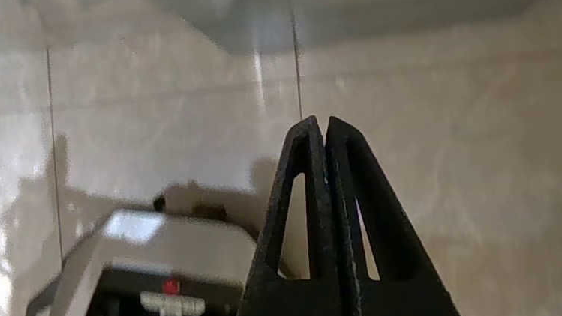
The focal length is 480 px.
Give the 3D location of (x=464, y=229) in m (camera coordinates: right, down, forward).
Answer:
(0.376, 0.147, 0.991)

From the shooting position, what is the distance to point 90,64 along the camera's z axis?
1.111 metres

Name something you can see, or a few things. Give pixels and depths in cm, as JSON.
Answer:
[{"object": "pale floor tiles", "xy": [475, 176], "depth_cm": 98.8}]

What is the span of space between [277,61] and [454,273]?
57.8cm

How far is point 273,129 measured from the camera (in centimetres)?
105.0

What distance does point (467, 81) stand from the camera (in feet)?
3.256

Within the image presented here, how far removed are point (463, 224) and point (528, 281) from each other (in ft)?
0.555

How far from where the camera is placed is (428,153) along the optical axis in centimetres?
100.3

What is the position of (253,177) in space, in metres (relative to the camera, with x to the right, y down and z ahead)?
(-0.061, 0.044, 1.059)

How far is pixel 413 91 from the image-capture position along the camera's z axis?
100.7 cm

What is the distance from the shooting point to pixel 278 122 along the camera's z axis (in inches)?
41.33

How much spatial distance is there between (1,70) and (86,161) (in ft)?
1.012

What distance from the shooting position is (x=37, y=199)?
1.130 metres

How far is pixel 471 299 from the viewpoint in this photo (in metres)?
0.979

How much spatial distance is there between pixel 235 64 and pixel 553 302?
819 millimetres
